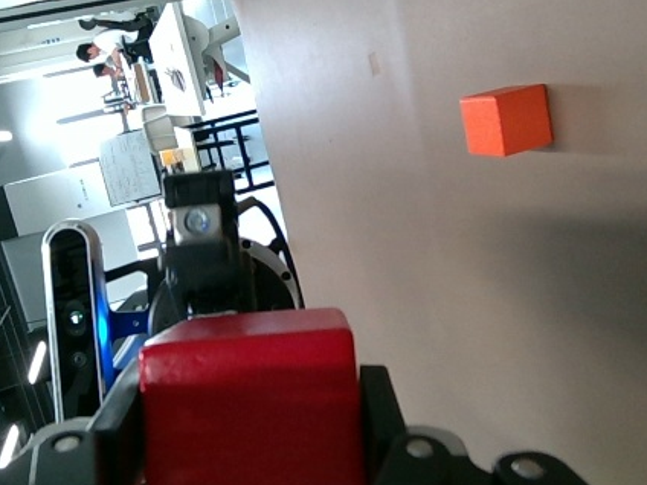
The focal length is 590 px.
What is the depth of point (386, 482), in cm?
10.3
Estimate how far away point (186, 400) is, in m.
0.14
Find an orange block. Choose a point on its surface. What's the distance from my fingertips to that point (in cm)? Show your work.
Where the fingertips would meet: pixel (264, 394), depth ≈ 16.4 cm
Orange block: pixel (507, 119), depth ≈ 46.1 cm
Forward = object depth − fingertip depth = 46.1 − 16.4 = 29.7 cm
Right of the fingertips ≈ 17.1 cm
Down from the fingertips ≈ -10.6 cm
Distance = √(forward² + right² + down²) = √(29.7² + 17.1² + (-10.6)²) = 35.9 cm
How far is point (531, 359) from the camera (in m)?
0.59
